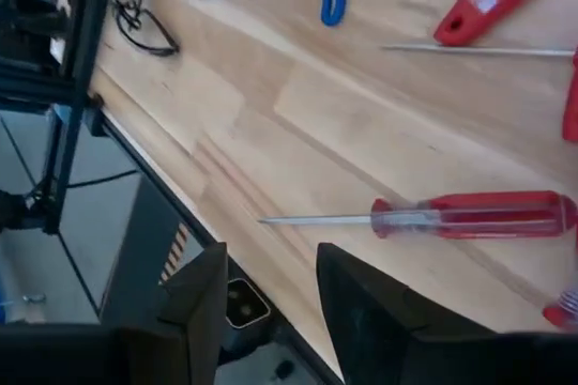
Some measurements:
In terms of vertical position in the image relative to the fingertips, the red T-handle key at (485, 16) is further up.
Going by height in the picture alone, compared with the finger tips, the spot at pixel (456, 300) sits lower.
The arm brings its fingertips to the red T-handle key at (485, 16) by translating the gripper 11.7 cm to the right, 8.0 cm up and 10.4 cm forward.
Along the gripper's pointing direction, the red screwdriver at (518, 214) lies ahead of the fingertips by 6.1 cm.
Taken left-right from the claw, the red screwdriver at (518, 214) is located 12.8 cm to the right.
